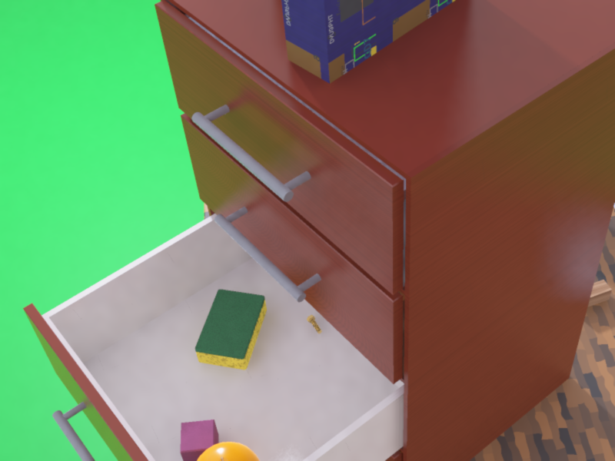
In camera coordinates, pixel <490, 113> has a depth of 28.1 inches.
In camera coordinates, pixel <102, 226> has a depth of 107.6 inches.
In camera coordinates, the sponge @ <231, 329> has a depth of 42.7 inches.
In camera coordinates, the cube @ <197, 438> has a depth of 38.3 inches.
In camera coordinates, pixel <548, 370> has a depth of 44.7 inches.
